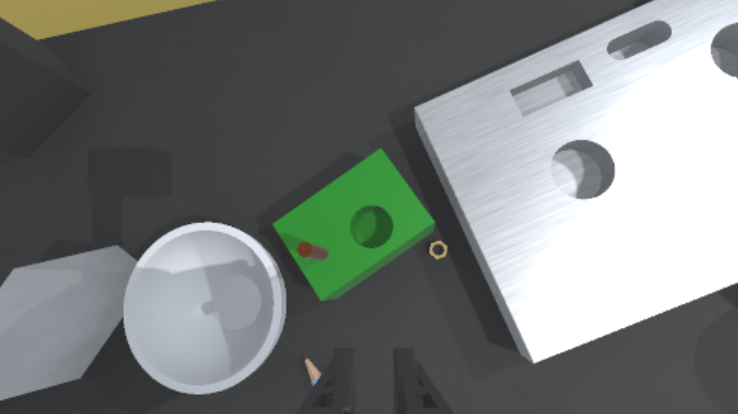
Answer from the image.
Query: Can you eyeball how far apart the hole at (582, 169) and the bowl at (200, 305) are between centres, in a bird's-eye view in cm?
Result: 21
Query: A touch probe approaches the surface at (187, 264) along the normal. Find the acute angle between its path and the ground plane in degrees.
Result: 32
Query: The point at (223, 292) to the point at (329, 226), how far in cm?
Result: 9
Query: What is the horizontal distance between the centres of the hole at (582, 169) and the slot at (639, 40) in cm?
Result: 8
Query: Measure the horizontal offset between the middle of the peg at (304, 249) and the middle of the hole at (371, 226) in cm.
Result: 3
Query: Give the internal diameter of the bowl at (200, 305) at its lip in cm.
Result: 8
